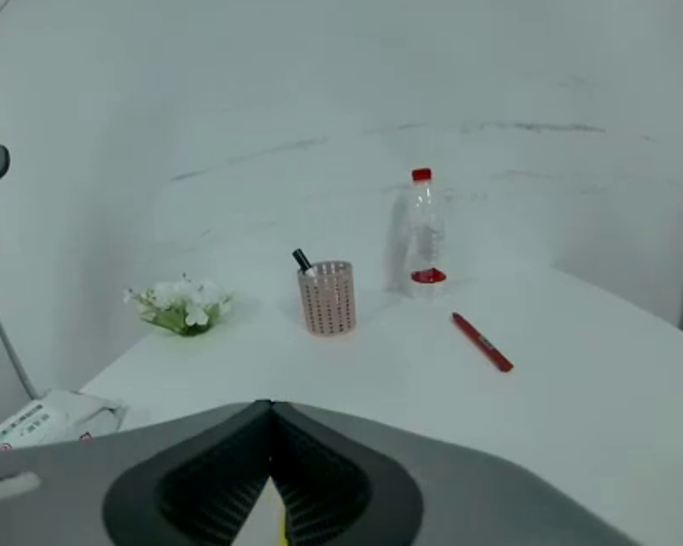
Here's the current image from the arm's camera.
Query: Compute the norm of the vector from pixel 364,215 to the white packet near 50,421.
Result: Approximately 55.3 cm
Query: Compute the norm of the vector from pixel 263,59 to pixel 129,352.
Result: Approximately 62.2 cm
